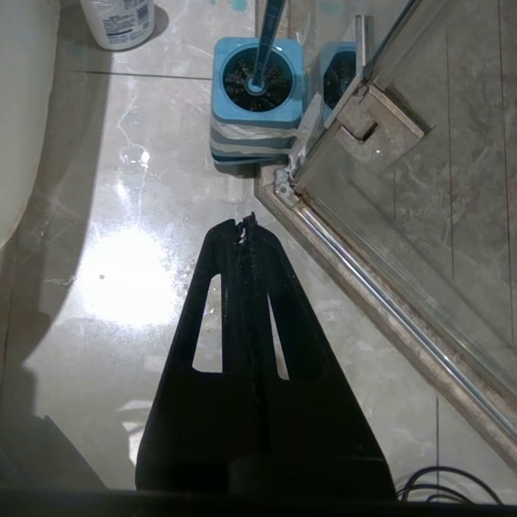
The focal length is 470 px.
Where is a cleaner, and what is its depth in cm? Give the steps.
Position in the image: (116, 21)
Endpoints: (88, 25), (154, 25)
Span in pixels = 154 - 88 = 66 px
Real span ≈ 9.0 cm
Distance = focal length × real span / span in pixels = 470 × 9.0 / 66 = 64.1 cm
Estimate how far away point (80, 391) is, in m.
0.61
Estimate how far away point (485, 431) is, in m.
0.56
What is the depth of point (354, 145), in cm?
38.4
